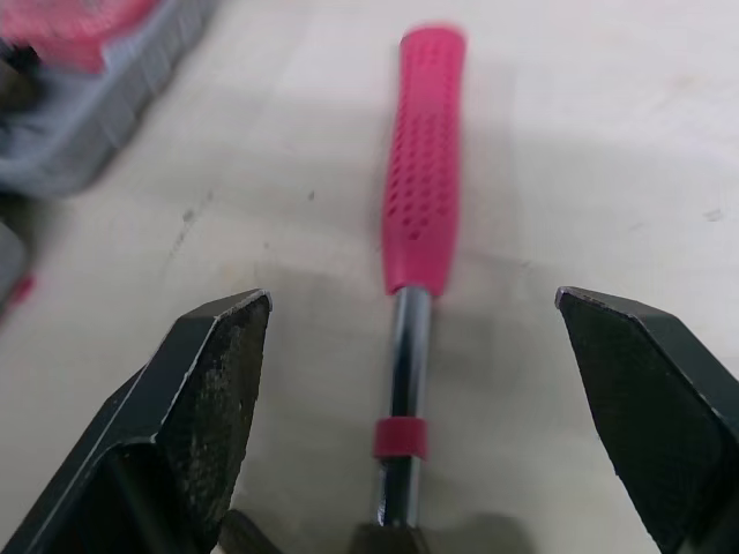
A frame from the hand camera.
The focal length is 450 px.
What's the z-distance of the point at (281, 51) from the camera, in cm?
~16.5 centimetres
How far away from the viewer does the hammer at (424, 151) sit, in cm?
~12.7 centimetres
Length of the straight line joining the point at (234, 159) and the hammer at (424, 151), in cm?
~6.0 centimetres
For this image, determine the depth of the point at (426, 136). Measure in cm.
~13.0 centimetres
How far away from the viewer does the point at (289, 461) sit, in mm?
~99 millimetres
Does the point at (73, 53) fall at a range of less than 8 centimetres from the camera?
No
